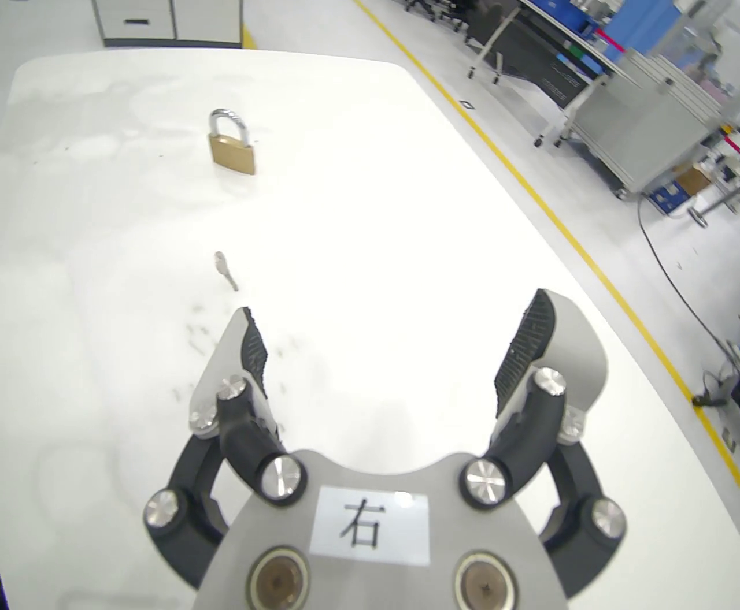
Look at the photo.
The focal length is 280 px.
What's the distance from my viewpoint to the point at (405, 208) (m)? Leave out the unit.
0.344

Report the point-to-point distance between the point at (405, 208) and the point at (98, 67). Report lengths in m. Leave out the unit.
0.456

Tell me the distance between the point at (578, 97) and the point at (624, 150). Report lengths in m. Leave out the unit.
0.690

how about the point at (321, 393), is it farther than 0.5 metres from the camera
No.

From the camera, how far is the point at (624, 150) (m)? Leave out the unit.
2.188

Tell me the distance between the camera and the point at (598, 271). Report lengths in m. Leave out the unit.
1.646

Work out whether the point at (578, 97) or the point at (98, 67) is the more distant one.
point at (578, 97)

